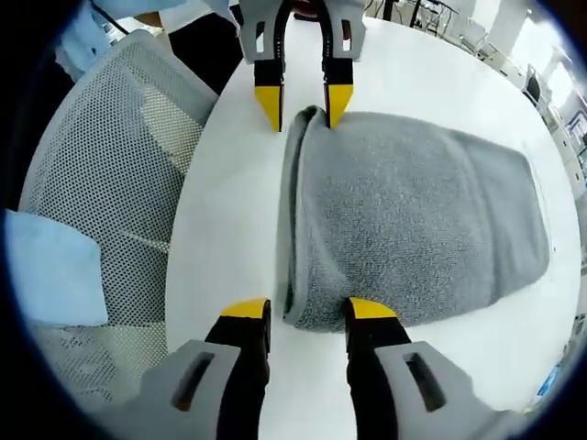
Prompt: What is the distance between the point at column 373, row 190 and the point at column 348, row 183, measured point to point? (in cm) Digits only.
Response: 1.9

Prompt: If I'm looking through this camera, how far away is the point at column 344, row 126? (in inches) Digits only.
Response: 6.2

